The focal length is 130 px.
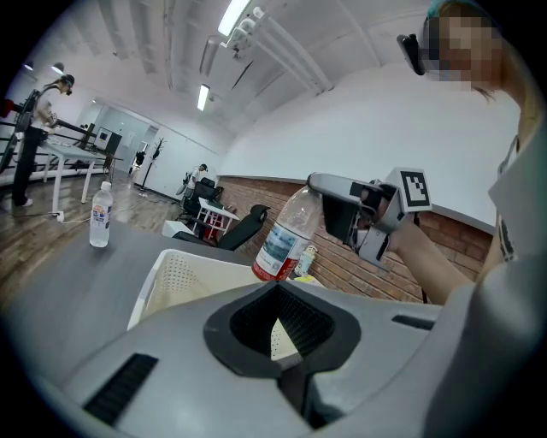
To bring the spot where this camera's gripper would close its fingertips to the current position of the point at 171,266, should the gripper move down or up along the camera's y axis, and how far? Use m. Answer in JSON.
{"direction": "down", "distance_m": 0.066}

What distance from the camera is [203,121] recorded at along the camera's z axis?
11.818 ft

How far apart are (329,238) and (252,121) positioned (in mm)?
3758

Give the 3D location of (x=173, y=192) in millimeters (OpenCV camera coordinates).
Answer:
(-3497, -854, 3824)

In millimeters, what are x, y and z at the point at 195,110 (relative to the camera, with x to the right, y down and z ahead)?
(-2718, -3674, 3293)

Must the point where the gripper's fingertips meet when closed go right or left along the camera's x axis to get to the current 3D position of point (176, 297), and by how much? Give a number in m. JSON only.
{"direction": "left", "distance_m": 0.270}

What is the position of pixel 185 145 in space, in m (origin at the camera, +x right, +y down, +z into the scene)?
(-3.018, -2.451, 3.542)

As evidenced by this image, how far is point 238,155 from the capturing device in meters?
2.96

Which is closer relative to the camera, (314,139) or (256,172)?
(314,139)

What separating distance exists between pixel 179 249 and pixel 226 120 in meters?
4.72

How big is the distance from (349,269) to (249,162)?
2.15 metres

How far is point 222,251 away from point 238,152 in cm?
307.4

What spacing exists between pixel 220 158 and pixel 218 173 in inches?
27.61

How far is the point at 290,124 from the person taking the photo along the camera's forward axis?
1573 millimetres

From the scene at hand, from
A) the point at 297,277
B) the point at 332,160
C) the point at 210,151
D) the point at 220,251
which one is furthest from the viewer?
the point at 210,151

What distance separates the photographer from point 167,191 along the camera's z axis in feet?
12.04

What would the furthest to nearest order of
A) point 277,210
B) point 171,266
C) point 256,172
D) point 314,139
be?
point 256,172 > point 277,210 > point 314,139 > point 171,266

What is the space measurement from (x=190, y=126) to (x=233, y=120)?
1.59 metres

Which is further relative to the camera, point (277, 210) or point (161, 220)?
point (161, 220)

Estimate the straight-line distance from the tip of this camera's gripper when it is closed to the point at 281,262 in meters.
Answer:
0.07

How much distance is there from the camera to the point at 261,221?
3.866 ft

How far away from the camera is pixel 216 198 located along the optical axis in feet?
11.48

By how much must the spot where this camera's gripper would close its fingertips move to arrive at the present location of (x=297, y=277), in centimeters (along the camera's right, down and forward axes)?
(14.0, 32.5, 65.4)

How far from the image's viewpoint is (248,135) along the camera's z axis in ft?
9.72

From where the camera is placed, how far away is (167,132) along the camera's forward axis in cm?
307.1

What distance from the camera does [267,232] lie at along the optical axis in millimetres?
1410

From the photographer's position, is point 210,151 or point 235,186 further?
point 210,151
